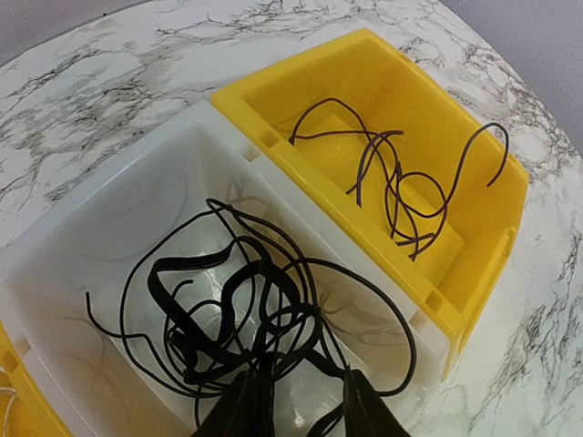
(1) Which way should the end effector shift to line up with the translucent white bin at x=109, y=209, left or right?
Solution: Left
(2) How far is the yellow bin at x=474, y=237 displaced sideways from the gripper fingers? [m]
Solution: Right: 0.129 meters
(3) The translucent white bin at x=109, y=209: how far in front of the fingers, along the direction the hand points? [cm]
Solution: 3.5 centimeters
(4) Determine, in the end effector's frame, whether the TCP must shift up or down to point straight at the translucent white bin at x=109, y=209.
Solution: Up
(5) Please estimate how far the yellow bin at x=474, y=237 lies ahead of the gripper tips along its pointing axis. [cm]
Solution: 11.7 centimeters
